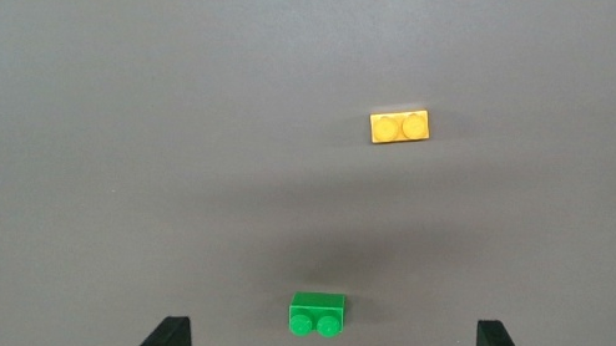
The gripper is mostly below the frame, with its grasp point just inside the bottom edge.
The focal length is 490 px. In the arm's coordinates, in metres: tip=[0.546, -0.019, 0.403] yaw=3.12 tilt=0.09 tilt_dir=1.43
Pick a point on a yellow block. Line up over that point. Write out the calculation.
Yellow block: at (399, 128)
Where the gripper would land: (361, 139)
Error right in the image ≈ 0.043 m
Error up in the image ≈ 0.018 m
Image right, in the arm's axes = (cos(yaw), sin(yaw)) = (cos(3.12), sin(3.12)) = (-1.000, 0.022)
Image up, in the arm's axes = (-sin(yaw), cos(yaw)) = (-0.022, -1.000)
Move = error right · image right + error up · image up = 0.043 · (-1.000, 0.022) + 0.018 · (-0.022, -1.000) = (-0.043, -0.017) m
Goal = tip + move = (0.546, -0.019) + (-0.043, -0.017) = (0.503, -0.036) m
Length of the move = √((-0.043)² + (-0.017)²) = 0.046 m
Already lined up (within 0.02 m)? 0.046 ≥ 0.02, so no
